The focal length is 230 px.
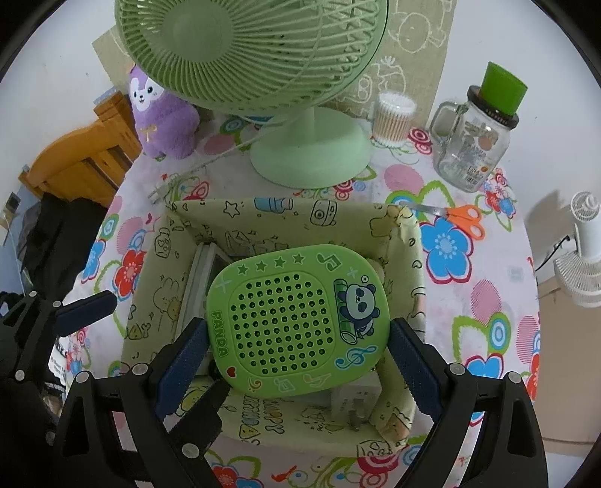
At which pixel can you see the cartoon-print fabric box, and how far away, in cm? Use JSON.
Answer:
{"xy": [150, 312], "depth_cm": 14.7}

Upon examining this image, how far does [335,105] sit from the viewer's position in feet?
1.07

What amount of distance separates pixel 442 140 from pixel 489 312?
236 millimetres

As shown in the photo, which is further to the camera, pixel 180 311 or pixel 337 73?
pixel 180 311

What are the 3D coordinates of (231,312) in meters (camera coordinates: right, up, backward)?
(-0.033, -0.028, -0.108)

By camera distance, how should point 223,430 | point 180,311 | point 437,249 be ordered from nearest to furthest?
point 223,430, point 180,311, point 437,249

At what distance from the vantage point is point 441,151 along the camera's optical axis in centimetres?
25.3

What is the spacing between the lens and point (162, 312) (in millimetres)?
160

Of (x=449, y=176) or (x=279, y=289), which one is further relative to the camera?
(x=449, y=176)

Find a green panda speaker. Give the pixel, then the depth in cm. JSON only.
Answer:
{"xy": [293, 323], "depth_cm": 10.7}

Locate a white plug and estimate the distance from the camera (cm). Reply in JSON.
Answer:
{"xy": [357, 402], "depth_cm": 12.3}

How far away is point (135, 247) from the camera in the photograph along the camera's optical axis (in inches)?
10.72

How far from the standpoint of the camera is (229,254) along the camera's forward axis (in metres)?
0.23

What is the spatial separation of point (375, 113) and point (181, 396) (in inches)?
14.73

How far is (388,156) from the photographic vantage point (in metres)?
0.29

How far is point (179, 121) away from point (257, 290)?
323 mm

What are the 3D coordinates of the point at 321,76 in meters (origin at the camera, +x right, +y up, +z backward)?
(0.015, 0.122, -0.121)

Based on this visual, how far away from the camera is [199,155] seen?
32.9cm

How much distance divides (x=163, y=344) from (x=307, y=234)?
0.490 ft

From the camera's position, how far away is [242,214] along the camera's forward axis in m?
0.16
